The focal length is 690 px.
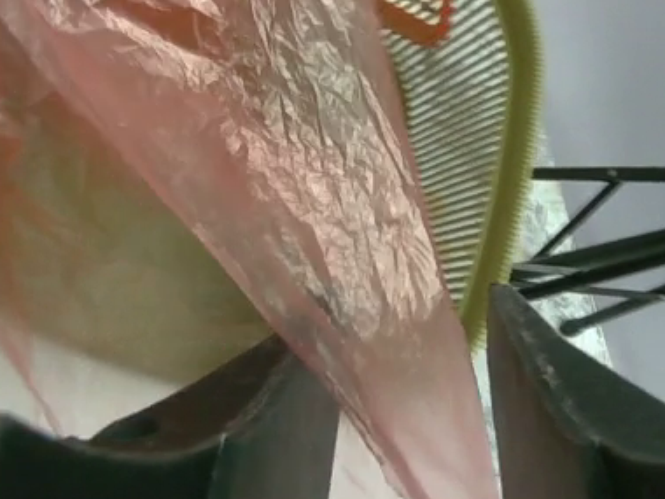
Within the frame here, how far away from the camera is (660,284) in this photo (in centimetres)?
55.9

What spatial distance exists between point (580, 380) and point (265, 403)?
0.135 feet

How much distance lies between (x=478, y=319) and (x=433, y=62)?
442 millimetres

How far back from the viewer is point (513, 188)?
0.969 feet

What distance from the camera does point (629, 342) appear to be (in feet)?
2.324

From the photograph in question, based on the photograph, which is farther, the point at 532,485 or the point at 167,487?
the point at 532,485

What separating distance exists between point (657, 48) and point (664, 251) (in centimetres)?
26.8

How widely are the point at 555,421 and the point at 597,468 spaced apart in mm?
19

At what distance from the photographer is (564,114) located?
72.1cm

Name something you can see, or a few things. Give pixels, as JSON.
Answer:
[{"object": "bag", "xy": [265, 81]}]

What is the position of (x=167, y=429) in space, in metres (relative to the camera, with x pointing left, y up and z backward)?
(0.017, -0.019, -0.077)

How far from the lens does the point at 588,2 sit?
669 millimetres

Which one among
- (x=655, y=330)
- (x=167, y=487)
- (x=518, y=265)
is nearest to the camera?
(x=167, y=487)

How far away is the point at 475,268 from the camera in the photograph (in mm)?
286

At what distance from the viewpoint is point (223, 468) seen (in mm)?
63

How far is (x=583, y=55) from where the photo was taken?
2.254 ft

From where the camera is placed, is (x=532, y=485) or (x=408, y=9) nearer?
(x=532, y=485)

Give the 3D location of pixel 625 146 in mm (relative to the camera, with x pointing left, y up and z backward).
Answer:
(-297, 104, -663)
